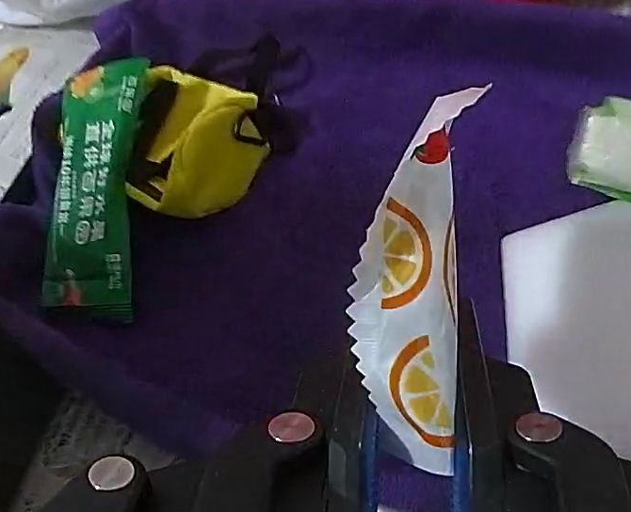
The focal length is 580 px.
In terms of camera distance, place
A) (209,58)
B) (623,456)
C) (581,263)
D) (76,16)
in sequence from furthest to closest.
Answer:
(76,16)
(209,58)
(581,263)
(623,456)

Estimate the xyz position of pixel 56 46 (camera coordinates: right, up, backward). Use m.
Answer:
(-0.202, 0.148, -0.388)

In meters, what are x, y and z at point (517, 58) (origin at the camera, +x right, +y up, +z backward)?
(0.091, 0.089, -0.240)

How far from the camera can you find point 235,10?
289 mm

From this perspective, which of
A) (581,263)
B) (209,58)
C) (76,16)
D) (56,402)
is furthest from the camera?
(76,16)

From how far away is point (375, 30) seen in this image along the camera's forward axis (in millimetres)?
264

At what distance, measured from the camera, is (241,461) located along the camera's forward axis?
0.259 ft

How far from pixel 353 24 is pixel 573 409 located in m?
0.21

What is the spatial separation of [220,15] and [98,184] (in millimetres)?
116

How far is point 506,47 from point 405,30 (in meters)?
0.05

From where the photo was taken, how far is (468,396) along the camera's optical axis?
85 millimetres

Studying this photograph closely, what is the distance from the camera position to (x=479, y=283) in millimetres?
204

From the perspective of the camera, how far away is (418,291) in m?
0.09

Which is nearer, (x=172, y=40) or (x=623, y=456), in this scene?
(x=623, y=456)

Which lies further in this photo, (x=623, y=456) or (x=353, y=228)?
(x=353, y=228)

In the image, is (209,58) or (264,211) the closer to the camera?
(264,211)

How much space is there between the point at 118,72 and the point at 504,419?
0.24 metres

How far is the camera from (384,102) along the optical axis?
0.26 meters

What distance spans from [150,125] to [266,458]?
0.22m

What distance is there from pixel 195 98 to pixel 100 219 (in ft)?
0.25

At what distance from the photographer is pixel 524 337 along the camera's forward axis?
6.40 inches

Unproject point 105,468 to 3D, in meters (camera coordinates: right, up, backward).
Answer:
(-0.031, -0.031, -0.077)

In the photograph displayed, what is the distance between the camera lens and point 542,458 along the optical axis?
0.239ft
